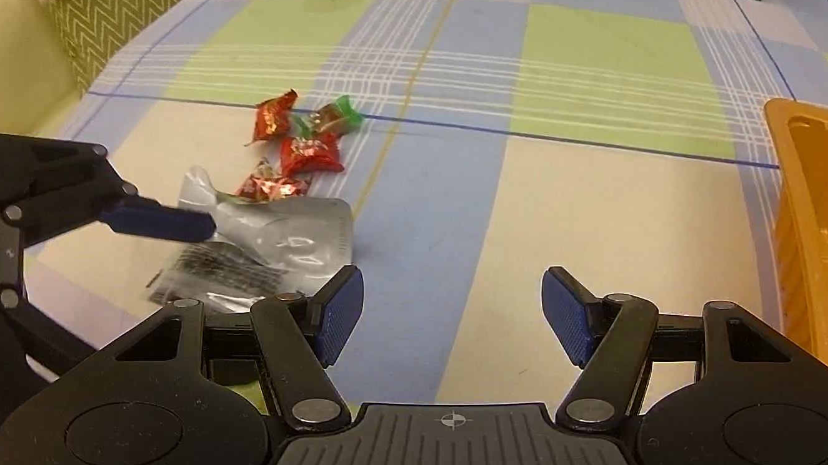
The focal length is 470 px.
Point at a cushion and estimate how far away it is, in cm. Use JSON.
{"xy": [115, 1], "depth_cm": 86.3}
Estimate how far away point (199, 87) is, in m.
0.349
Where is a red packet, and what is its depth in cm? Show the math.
Location: (299, 153)
Opposite edges: (280, 158), (339, 151)
Apparent size = √((339 − 280)² + (158 − 151)²) = 59 px
Real size ≈ 3.6 cm
Depth = focal length × real size ÷ apparent size = 470 × 3.6 ÷ 59 = 28.7 cm
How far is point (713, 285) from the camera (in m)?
0.200
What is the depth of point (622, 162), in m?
0.261
